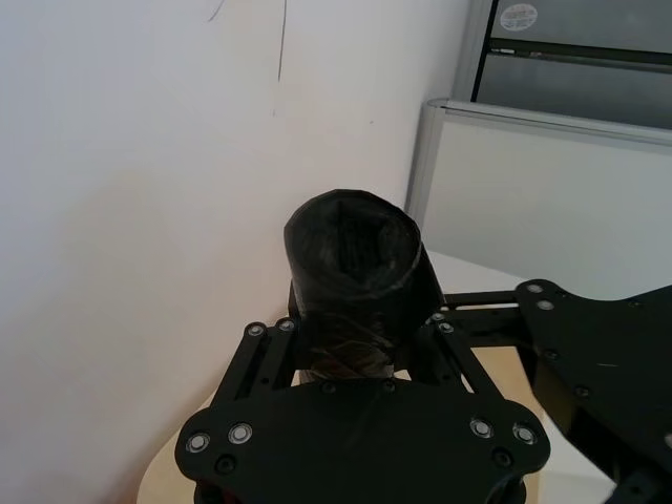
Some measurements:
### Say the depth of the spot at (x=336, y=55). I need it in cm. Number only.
38.2

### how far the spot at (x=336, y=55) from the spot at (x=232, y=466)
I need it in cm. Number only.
36.6

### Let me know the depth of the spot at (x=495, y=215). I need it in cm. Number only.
74.5

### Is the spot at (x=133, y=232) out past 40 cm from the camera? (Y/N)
N.

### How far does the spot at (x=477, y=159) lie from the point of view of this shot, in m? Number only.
0.708

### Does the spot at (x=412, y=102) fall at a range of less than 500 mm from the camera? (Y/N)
N.

